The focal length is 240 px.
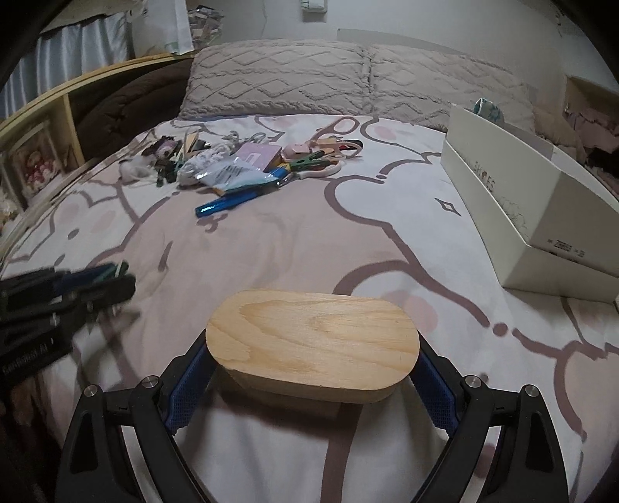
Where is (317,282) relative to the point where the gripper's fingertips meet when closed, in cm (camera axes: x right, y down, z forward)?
(0.3, -2.6, 3.4)

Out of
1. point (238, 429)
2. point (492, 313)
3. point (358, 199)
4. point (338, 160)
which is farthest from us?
point (338, 160)

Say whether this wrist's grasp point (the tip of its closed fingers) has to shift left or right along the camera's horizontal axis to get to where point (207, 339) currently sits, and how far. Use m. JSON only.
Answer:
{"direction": "left", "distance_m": 0.045}

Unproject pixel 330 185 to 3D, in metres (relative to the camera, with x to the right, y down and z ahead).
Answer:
(0.021, -0.095, 0.267)

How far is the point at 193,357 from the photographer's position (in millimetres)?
84

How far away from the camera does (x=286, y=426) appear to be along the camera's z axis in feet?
0.304

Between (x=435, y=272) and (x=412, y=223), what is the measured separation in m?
0.066

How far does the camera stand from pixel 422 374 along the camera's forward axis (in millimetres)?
84

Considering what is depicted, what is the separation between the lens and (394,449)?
8.2cm

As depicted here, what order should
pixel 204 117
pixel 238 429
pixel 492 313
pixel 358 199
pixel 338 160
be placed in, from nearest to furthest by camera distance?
pixel 238 429
pixel 492 313
pixel 358 199
pixel 338 160
pixel 204 117

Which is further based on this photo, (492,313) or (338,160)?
(338,160)

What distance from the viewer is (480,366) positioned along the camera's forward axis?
108mm

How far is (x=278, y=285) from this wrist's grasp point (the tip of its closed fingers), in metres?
0.046

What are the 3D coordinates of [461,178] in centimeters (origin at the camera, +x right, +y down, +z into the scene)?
(20.8, -12.1, 26.8)

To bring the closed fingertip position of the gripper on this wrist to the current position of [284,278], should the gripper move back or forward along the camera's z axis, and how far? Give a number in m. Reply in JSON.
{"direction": "forward", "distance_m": 0.037}

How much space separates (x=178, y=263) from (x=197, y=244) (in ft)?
0.083

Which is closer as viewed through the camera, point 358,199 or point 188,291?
point 188,291

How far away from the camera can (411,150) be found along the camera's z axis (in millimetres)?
381

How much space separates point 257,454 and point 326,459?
31 millimetres

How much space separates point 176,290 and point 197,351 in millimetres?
85

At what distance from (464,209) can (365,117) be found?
0.323 metres

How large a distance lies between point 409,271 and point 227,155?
277mm

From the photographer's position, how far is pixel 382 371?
0.078 m

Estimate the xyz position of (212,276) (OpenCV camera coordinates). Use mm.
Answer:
(-72, 7, 164)

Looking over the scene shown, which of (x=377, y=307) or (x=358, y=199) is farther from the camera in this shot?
(x=358, y=199)

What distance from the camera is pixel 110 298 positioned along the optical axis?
4.30 inches

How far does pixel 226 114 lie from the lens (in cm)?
62.8
